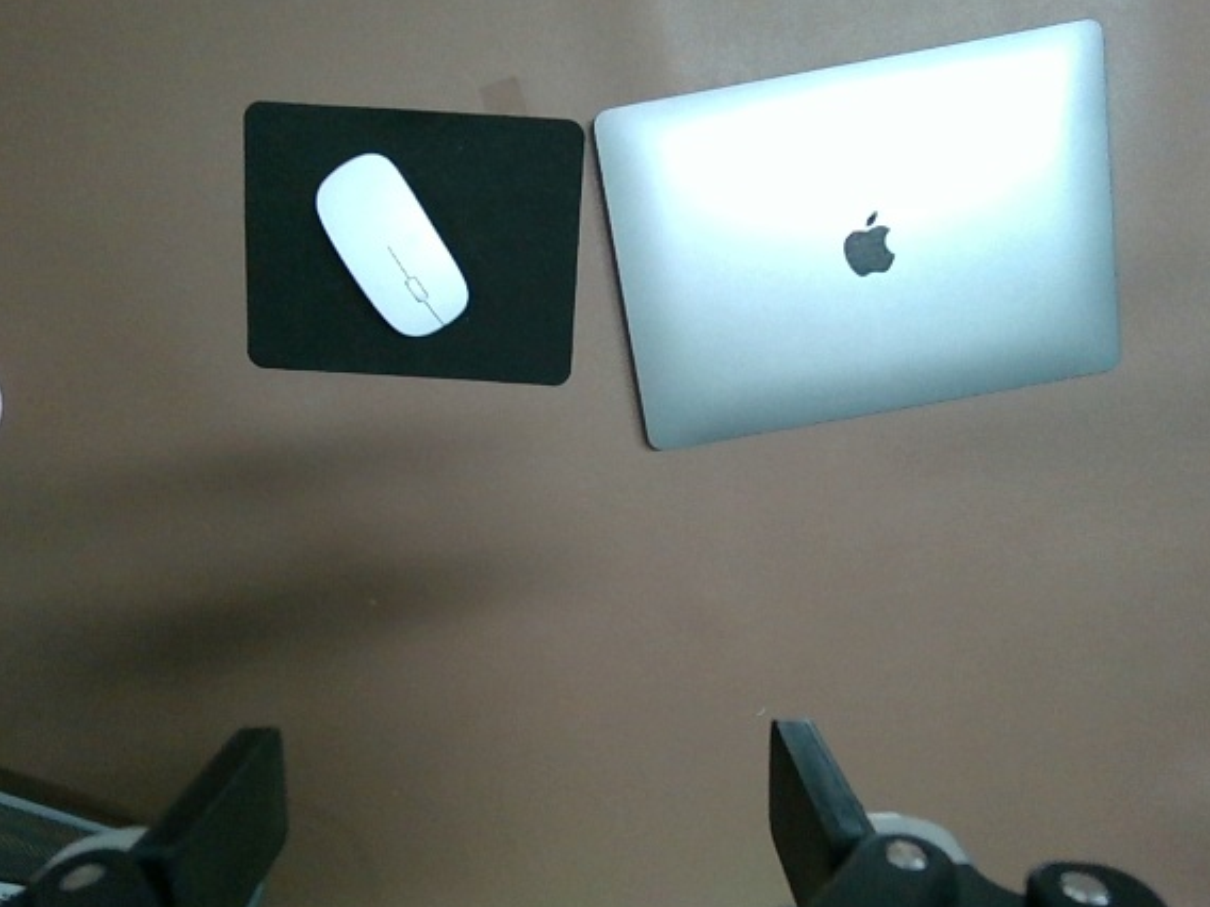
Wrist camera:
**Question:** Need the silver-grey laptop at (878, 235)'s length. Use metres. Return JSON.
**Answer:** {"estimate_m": 0.30}

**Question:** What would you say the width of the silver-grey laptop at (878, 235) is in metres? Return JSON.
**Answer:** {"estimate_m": 0.21}

